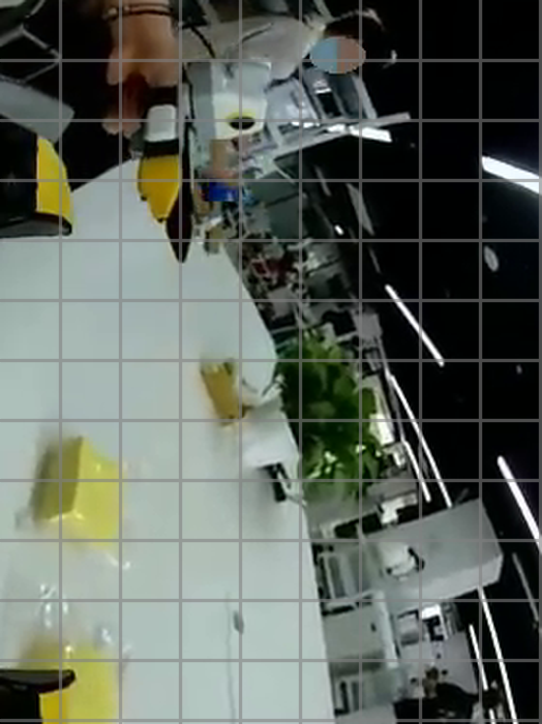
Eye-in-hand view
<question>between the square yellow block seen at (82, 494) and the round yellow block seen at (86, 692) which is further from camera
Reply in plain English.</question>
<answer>The farther one is the square yellow block.</answer>
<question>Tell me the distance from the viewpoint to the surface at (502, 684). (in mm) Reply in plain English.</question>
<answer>It's 3986mm away.</answer>
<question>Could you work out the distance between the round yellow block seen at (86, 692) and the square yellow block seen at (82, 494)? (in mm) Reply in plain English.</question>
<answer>I get 166mm.</answer>
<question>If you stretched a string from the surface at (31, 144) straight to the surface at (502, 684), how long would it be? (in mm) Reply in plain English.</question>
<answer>roughly 7120mm</answer>
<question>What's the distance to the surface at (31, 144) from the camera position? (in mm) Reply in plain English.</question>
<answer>Roughly 81mm.</answer>
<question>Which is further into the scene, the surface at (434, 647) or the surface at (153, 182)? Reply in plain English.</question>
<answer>The more distant is the surface at (434, 647).</answer>
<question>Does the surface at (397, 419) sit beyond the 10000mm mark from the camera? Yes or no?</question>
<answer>No.</answer>
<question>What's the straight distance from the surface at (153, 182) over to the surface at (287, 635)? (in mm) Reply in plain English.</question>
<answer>They're about 840mm apart.</answer>
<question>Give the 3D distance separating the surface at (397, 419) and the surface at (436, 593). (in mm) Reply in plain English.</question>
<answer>Roughly 2566mm in a straight line.</answer>
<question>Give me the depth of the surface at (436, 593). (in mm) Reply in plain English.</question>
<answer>I'd say 4681mm.</answer>
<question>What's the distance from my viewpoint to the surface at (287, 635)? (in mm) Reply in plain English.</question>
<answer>Around 715mm.</answer>
